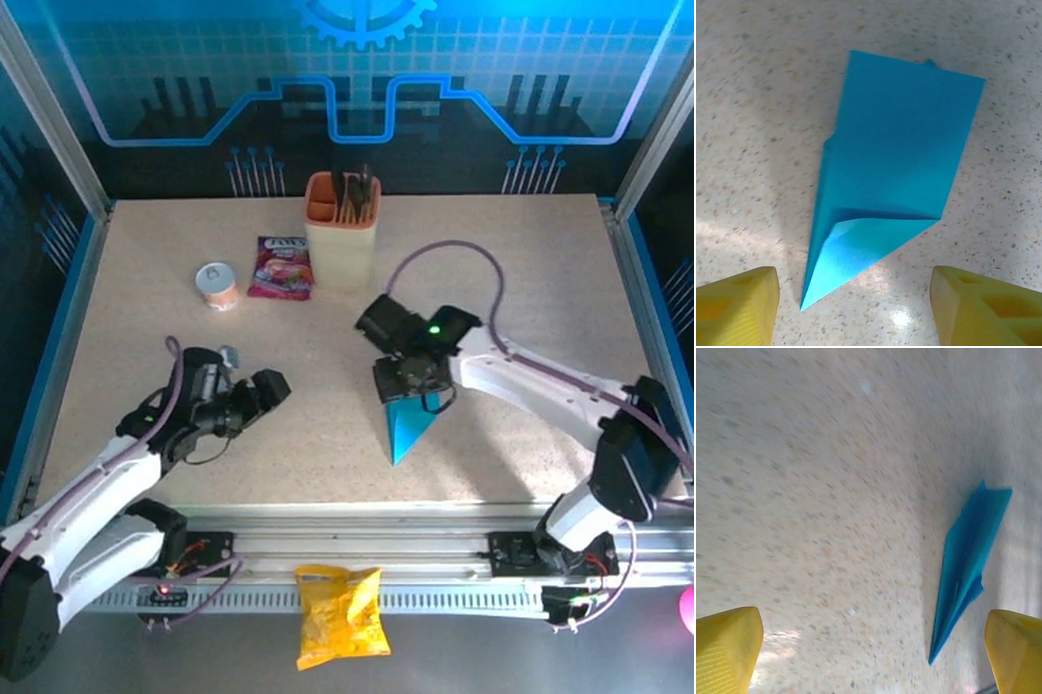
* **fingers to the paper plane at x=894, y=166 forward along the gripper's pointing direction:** 4 inches
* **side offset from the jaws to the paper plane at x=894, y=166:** 1 inch right
